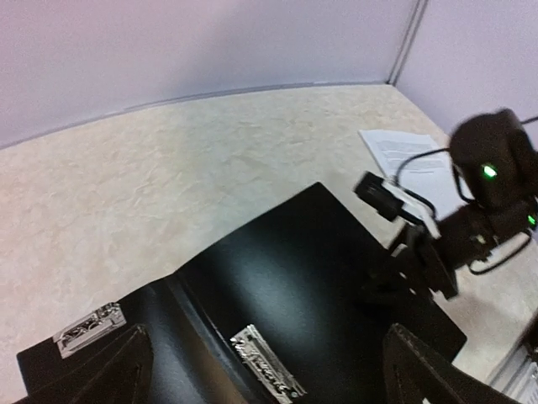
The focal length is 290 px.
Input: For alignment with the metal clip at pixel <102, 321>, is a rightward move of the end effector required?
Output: no
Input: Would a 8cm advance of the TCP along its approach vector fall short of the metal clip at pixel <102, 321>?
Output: yes
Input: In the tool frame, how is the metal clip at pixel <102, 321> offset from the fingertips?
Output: left by 19.6cm, down by 16.4cm, forward by 12.9cm
